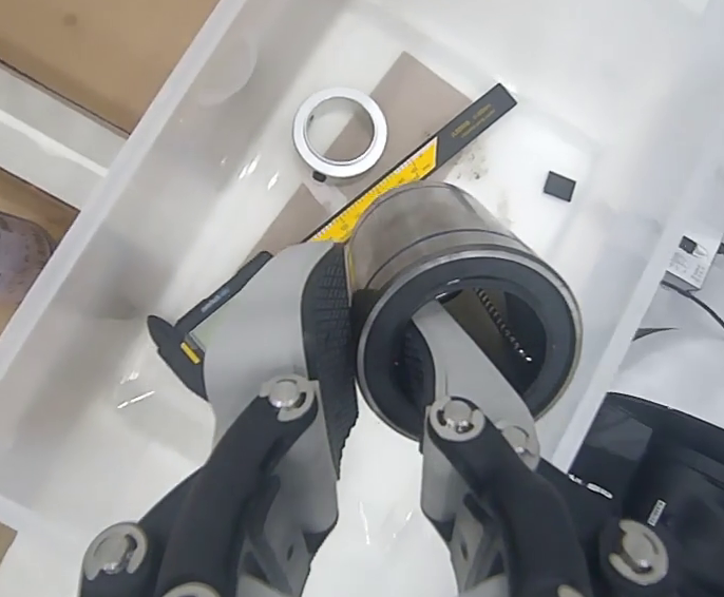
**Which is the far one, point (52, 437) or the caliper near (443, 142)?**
The caliper near (443, 142), I'd say.

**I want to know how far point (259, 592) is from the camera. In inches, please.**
I'd estimate 2.6 in.

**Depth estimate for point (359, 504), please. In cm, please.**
Somewhere near 26.9 cm.

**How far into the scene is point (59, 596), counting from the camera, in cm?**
Around 25.5 cm.

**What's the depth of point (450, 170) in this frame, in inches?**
About 11.1 in.

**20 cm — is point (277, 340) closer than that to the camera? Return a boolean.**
True

